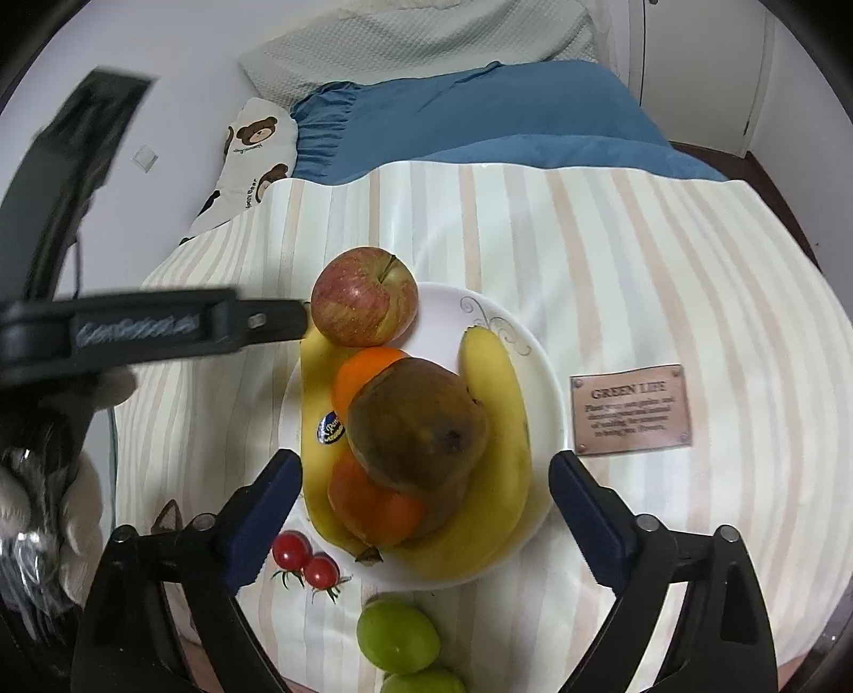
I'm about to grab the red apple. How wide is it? 6.1cm
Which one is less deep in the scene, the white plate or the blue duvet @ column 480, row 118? The white plate
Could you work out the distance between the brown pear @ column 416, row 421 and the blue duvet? 94.8cm
